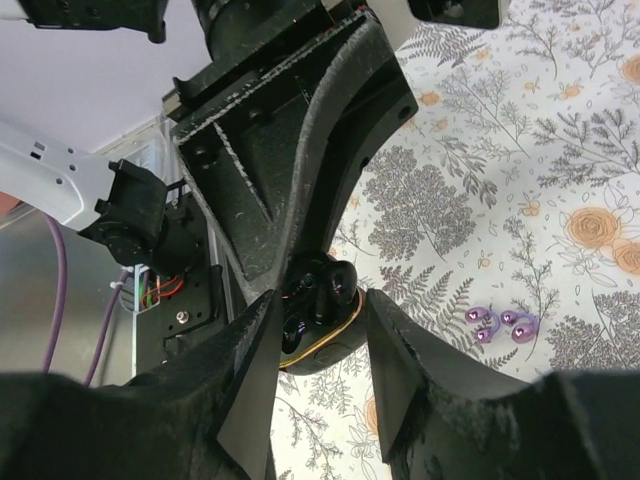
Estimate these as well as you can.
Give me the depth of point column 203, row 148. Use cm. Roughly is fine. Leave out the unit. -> 19
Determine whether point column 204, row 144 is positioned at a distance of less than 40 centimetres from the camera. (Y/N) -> Y
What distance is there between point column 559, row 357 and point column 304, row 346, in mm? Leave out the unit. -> 251
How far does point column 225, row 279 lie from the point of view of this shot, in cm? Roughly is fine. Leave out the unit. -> 51
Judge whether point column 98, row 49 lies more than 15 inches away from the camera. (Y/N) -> Y
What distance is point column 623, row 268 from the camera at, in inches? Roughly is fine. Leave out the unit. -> 13
